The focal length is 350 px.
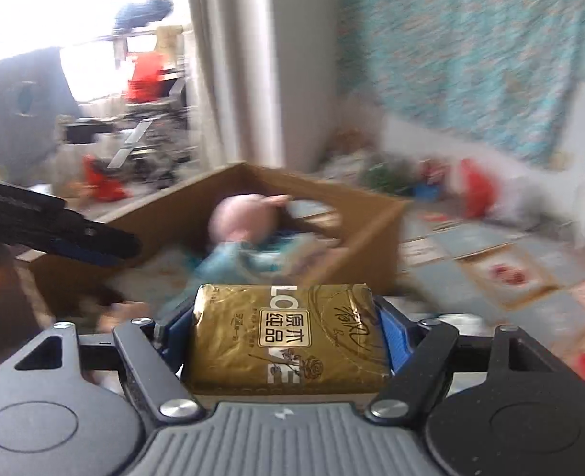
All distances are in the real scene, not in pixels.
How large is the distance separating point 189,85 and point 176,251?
62.94 inches

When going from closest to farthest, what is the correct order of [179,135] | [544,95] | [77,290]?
[77,290], [544,95], [179,135]

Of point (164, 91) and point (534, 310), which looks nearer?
point (534, 310)

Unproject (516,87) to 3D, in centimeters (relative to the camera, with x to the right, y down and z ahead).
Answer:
(114.2, -74.2, 142.9)

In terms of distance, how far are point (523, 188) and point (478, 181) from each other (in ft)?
0.877

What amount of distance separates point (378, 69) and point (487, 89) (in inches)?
24.95

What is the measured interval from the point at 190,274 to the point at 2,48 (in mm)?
2545

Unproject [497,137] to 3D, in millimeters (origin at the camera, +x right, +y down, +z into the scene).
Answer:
(1091, -518, 1615)

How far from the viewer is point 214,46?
5.093 feet

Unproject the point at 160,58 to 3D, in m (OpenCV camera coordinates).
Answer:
(-0.861, -1.165, 2.003)

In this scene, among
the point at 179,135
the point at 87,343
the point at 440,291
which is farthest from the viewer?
the point at 179,135

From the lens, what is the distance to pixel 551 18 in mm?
1137

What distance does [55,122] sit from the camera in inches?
77.84

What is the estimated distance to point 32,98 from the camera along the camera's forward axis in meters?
1.782

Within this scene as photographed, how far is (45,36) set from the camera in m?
1.809

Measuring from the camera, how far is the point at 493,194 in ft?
5.480

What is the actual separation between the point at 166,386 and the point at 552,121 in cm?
198.0

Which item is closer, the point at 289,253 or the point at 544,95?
the point at 289,253

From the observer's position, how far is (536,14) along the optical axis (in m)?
1.173

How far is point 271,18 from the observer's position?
4.693 feet

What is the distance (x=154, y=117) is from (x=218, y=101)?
1.380ft

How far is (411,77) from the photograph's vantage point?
1.746 m

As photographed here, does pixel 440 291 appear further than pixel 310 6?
No
